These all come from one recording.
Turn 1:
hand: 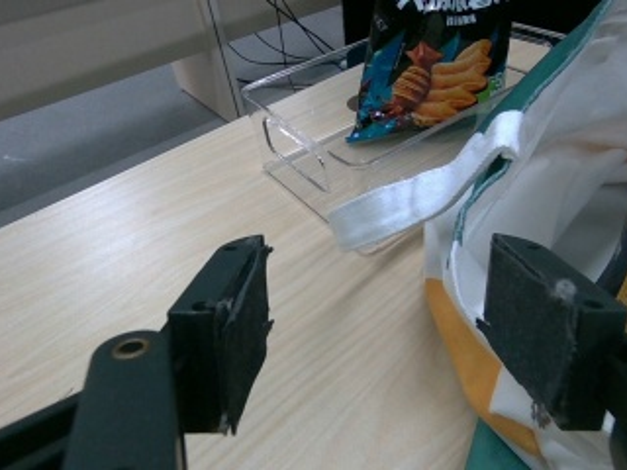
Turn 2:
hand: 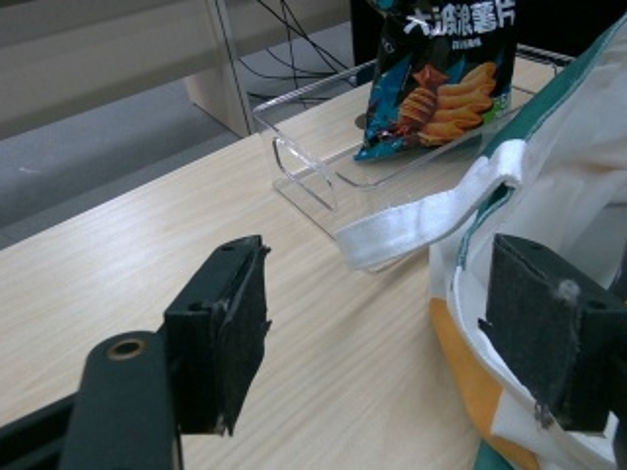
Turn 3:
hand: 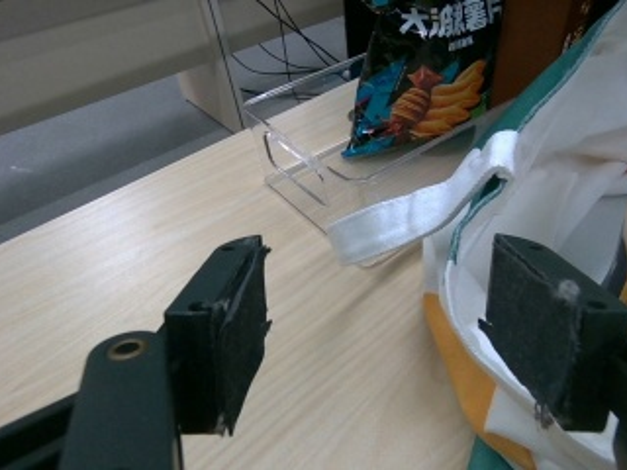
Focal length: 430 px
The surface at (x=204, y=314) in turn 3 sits 7.2 centimeters from the camera.
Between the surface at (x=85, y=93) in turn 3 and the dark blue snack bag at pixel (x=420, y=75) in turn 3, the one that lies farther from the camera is the surface at (x=85, y=93) in turn 3.
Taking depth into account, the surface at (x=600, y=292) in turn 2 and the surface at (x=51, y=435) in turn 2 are 9.0 centimeters apart.
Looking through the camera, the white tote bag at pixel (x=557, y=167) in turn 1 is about 30.1 centimeters away.
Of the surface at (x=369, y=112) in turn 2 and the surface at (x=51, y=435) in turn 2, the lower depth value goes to the surface at (x=51, y=435) in turn 2.
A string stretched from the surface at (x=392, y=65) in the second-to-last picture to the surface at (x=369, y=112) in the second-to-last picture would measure 4.8 centimeters.
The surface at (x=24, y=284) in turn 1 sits 33.1 centimeters from the camera.
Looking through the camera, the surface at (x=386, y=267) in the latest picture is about 30.9 centimeters away.
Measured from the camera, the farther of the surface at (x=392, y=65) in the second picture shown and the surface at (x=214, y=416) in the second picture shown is the surface at (x=392, y=65) in the second picture shown.
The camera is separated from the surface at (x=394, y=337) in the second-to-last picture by 27.1 centimeters.
